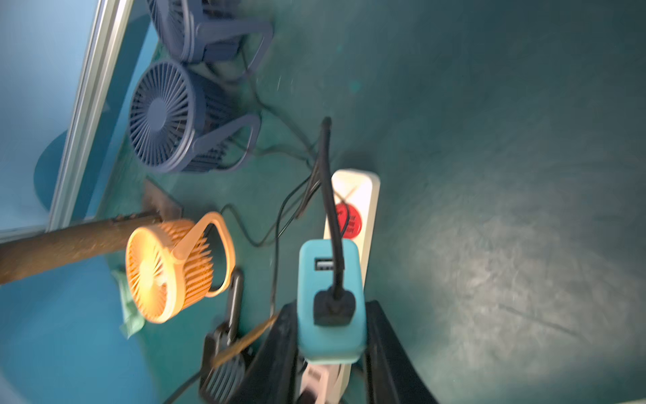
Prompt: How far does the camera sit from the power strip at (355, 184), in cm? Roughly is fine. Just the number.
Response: 23

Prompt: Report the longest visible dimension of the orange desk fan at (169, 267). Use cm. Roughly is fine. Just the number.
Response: 18

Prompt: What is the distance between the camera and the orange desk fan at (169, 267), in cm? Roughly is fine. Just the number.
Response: 31

